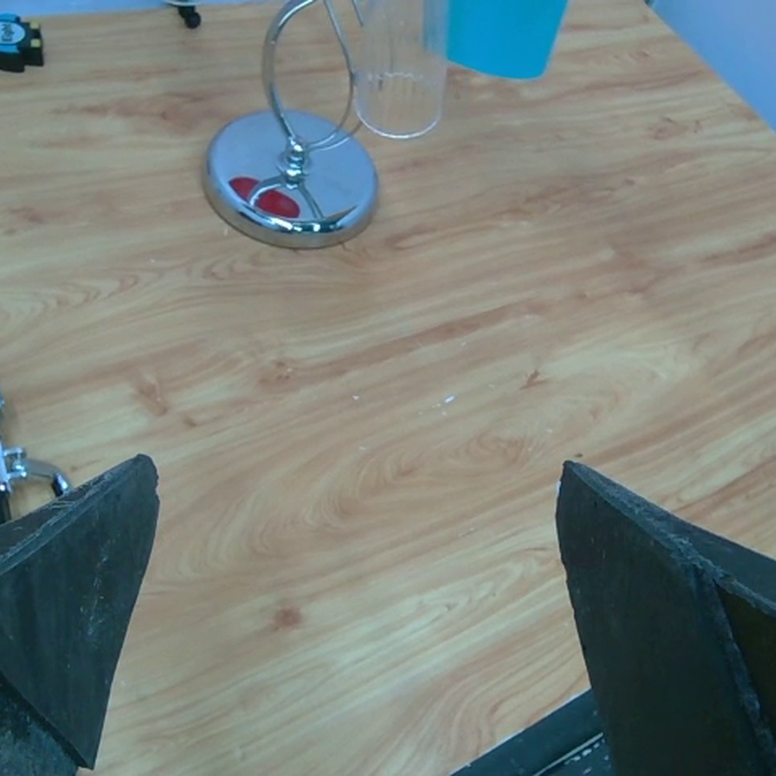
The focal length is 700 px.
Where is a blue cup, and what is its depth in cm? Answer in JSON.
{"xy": [511, 33], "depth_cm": 40.7}
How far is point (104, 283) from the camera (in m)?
0.50
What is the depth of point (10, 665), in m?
0.09
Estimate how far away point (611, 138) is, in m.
0.74
